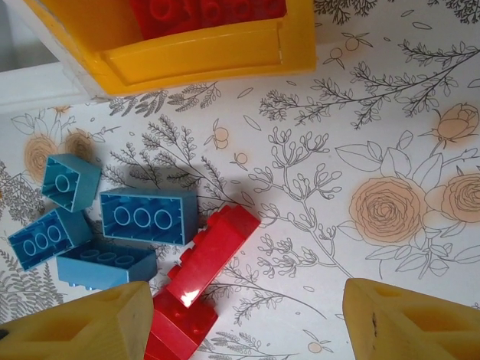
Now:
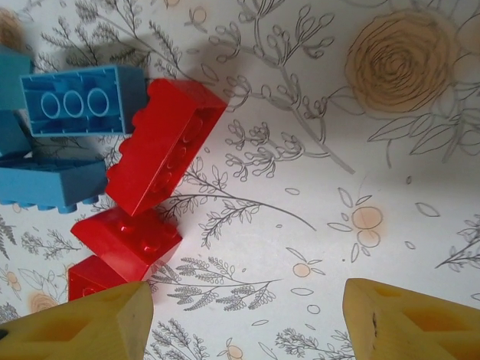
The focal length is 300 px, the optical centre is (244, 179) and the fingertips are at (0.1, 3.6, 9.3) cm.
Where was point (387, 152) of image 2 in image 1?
[379, 267]
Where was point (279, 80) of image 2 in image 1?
[301, 210]
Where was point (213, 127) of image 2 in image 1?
[249, 237]
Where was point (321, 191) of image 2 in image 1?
[331, 290]
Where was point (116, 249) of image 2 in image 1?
[167, 328]
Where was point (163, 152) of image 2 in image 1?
[217, 266]
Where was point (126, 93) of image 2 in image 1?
[186, 215]
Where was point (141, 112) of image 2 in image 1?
[202, 234]
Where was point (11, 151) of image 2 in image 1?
[80, 242]
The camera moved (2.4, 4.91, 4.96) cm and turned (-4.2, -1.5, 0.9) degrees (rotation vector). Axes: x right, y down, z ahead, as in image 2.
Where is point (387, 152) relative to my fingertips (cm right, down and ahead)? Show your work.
Same point in image 1: (379, 267)
Lens distortion: small
With the camera's turn undone = (379, 267) rotated by (4.2, 1.5, -0.9) degrees = (387, 242)
Parallax in y = 242 − 152 = 90 px
Pixels from centre = 242 − 179 = 63 px
Depth = (focal length × move down − pixels from centre × move ahead) ÷ parallax = (300 × 4.91 − 63 × 4.96) ÷ 90 = (1473 − 312.48) ÷ 90 = 1160.52 ÷ 90 = 12.9 cm
Right of the camera = (x − centre x) × depth ÷ focal length = (387 − 244) × 12.9 ÷ 300 = 6.1 cm
Down from the camera = (y − centre y) × depth ÷ focal length = (152 − 179) × 12.9 ÷ 300 = -1.2 cm
From the fingertips = (right, down, depth) − fingertips = (6.1, -1.2, 12.9) − (0.1, 3.6, 9.3) = (6.0, -4.8, 3.6) cm
Would closing now pinch that exact spot? no
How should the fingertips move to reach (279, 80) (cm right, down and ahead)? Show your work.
Same point in image 1: (301, 210)
Lens distortion: small
With the camera's turn undone = (301, 210) rotated by (4.2, 1.5, -0.9) degrees = (309, 187)
Parallax in y = 187 − 80 = 107 px
Pixels from centre = 187 − 179 = 8 px
Depth = (focal length × move down − pixels from centre × move ahead) ÷ parallax = (300 × 4.91 − 8 × 4.96) ÷ 107 = (1473 − 39.68) ÷ 107 = 1433.32 ÷ 107 = 13.4 cm
Right of the camera = (x − centre x) × depth ÷ focal length = (279 − 244) × 13.4 ÷ 300 = 1.6 cm
Down from the camera = (y − centre y) × depth ÷ focal length = (80 − 179) × 13.4 ÷ 300 = -4.4 cm
From the fingertips = (right, down, depth) − fingertips = (1.6, -4.4, 13.4) − (0.1, 3.6, 9.3) = (1.5, -8.0, 4.1) cm
Would closing now pinch that exact spot? no
